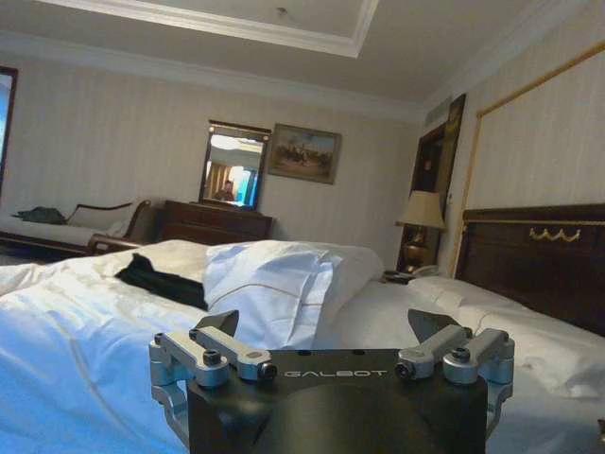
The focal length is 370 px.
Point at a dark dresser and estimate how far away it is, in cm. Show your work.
Pixel: (206, 224)
Edge pixels: (164, 220), (269, 230)
Size in pixels = √((269 − 164)² + (230 − 220)²) = 105 px
Actual size ≈ 111.7 cm
Distance = focal length × actual size / size in pixels = 370 × 111.7 / 105 = 393.6 cm
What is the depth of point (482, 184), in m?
2.681
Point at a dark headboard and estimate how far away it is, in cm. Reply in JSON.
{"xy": [539, 255], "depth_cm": 186.9}
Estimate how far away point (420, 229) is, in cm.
318.7
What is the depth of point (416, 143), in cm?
445.5
